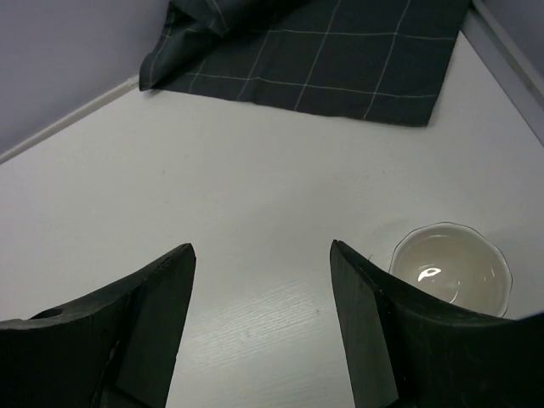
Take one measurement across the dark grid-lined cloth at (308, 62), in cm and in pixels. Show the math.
Actual span ≈ 45.2 cm
Endpoints: (143, 62), (448, 62)
Span in pixels = 448 - 143 = 305 px
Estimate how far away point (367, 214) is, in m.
0.388
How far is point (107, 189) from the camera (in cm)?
53.5
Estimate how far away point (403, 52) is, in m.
0.432
